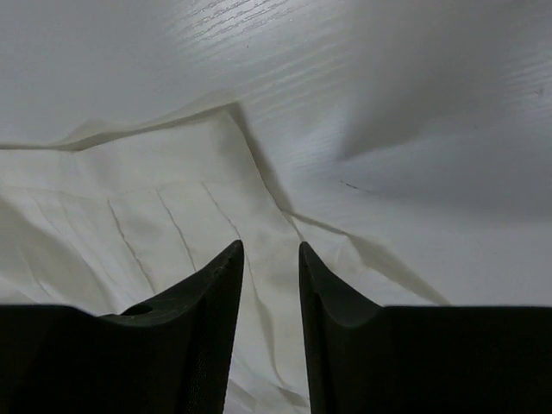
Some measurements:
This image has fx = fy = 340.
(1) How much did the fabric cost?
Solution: The photo can't show that.
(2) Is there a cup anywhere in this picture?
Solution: No, there isn't.
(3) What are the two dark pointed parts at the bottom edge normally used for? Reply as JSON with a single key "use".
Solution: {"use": "gripping and picking up objects"}
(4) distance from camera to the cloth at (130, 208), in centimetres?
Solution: ~23.8 centimeters
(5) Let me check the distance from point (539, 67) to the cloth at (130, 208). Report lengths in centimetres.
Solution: ~23.6 centimeters
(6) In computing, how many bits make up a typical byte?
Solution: Eight bits.
